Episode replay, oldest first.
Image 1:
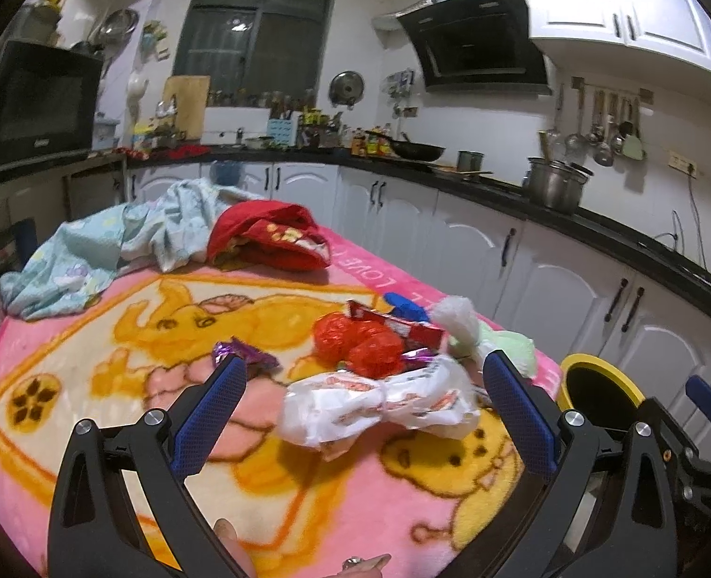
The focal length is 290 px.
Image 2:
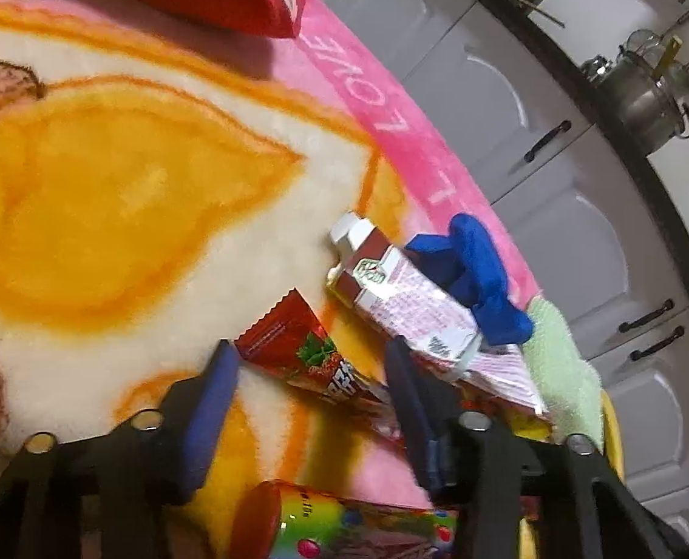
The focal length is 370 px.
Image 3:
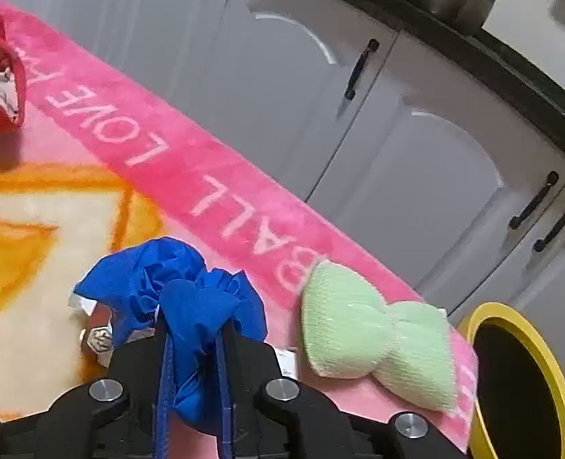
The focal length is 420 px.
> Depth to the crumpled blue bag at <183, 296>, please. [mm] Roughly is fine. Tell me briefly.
108mm, roughly.
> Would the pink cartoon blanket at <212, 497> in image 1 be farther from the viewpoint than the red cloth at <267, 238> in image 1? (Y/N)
N.
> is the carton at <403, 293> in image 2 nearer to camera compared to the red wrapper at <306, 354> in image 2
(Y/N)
N.
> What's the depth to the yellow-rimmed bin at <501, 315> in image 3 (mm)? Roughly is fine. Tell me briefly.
Roughly 472mm from the viewpoint.
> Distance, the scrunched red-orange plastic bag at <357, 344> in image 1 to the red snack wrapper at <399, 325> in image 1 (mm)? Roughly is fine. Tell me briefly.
56mm or so.
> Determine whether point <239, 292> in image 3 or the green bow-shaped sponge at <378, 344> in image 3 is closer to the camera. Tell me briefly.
Going with point <239, 292> in image 3.
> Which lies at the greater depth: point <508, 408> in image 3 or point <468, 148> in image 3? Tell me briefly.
It's point <468, 148> in image 3.
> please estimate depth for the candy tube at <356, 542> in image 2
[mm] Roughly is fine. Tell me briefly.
About 87mm.
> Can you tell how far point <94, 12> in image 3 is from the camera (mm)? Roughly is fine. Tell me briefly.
It's 1107mm away.
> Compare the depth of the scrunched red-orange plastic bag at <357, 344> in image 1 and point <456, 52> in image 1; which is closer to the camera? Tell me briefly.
Going with the scrunched red-orange plastic bag at <357, 344> in image 1.
